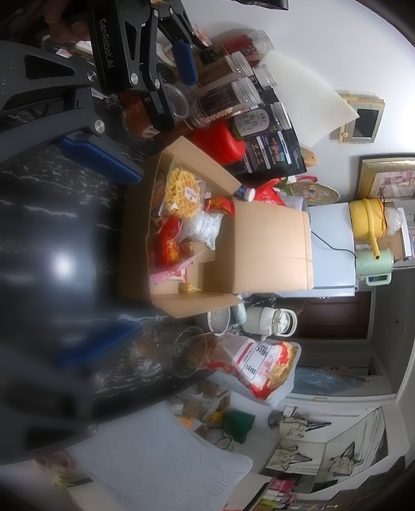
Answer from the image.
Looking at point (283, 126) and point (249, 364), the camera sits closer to point (283, 126).
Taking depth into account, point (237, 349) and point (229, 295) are 12.3 cm apart.
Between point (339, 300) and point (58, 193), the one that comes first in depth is point (58, 193).
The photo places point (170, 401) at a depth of 116.3 cm.
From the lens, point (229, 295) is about 42.3 cm away.
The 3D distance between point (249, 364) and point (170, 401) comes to 121.7 cm.
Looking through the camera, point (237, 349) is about 39.4 cm away.
